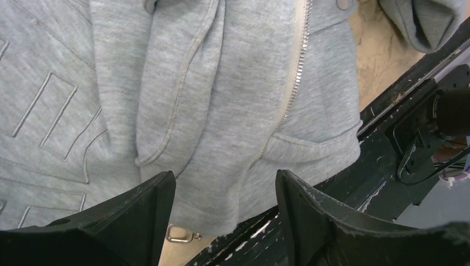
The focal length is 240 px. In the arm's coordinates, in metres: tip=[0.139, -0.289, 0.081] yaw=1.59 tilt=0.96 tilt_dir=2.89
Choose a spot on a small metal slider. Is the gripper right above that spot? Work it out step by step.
Small metal slider: pixel (191, 235)
Going straight down, the gripper lands at: (216, 172)
Gap right in the image ~ -0.007 m
Gap up in the image ~ -0.059 m
Image right, in the arm's axes = (cos(yaw), sin(yaw)) = (cos(1.59), sin(1.59)) = (-0.019, 1.000)
Image up, in the arm's axes = (-sin(yaw), cos(yaw)) = (-1.000, -0.019)
Move = gap right * image right + gap up * image up = -0.007 * (-0.019, 1.000) + (-0.059) * (-1.000, -0.019) = (0.059, -0.006) m
Goal = tip + move = (0.139, -0.289) + (0.059, -0.006) = (0.198, -0.295) m
Length of the move = sqrt(0.059**2 + (-0.006)**2) = 0.059 m
Lined up (within 0.02 m)? 0.059 >= 0.02, so no
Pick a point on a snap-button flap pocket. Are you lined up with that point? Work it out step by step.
Snap-button flap pocket: pixel (289, 149)
Going straight down, the gripper lands at: (216, 172)
Gap right in the image ~ 0.062 m
Gap up in the image ~ 0.017 m
Image right, in the arm's axes = (cos(yaw), sin(yaw)) = (cos(1.59), sin(1.59)) = (-0.019, 1.000)
Image up, in the arm's axes = (-sin(yaw), cos(yaw)) = (-1.000, -0.019)
Move = gap right * image right + gap up * image up = 0.062 * (-0.019, 1.000) + 0.017 * (-1.000, -0.019) = (-0.018, 0.062) m
Goal = tip + move = (0.139, -0.289) + (-0.018, 0.062) = (0.121, -0.227) m
Length of the move = sqrt((-0.018)**2 + 0.062**2) = 0.065 m
Lined up (within 0.02 m)? 0.065 >= 0.02, so no
